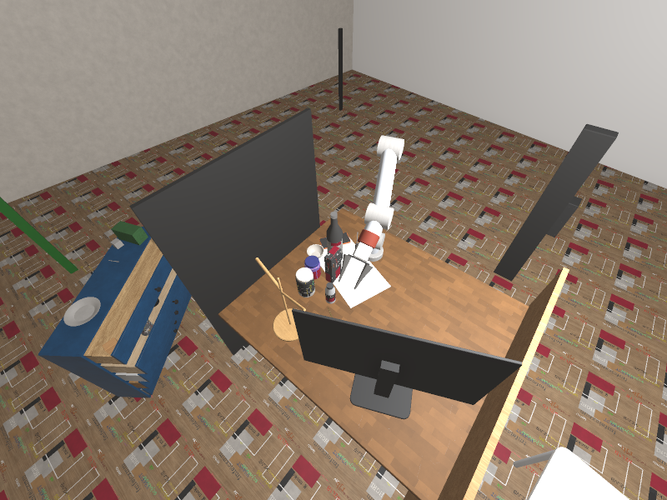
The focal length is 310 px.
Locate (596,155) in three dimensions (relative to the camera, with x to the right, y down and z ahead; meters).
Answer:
(1.336, -0.481, 1.569)

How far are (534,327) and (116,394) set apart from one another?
2250 millimetres

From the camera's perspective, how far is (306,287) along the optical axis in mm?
1363

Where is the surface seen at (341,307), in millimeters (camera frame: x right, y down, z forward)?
(36, 261, 1391)

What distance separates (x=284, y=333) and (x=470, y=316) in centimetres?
80.9

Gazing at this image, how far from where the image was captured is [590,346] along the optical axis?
205.4cm

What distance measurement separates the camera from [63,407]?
1878 mm

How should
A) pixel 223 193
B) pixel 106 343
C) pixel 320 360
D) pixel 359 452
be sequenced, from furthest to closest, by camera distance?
pixel 359 452, pixel 106 343, pixel 223 193, pixel 320 360

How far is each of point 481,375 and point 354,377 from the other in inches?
19.13

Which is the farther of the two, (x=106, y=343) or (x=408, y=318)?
(x=106, y=343)

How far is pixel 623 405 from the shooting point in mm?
1820

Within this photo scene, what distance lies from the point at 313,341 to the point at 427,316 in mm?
600

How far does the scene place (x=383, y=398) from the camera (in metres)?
1.132

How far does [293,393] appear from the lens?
1.902 m

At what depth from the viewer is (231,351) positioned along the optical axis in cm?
201.7

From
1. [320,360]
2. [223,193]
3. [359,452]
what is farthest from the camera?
[359,452]

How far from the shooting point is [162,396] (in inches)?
75.17

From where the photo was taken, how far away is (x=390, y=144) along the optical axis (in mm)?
1211

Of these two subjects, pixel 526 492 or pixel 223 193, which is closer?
pixel 223 193

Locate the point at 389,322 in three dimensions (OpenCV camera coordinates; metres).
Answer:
(0.244, 0.313, 1.341)

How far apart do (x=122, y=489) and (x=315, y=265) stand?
1.575 metres

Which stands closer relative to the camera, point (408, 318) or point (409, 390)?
point (409, 390)

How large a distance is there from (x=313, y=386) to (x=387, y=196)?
0.774m
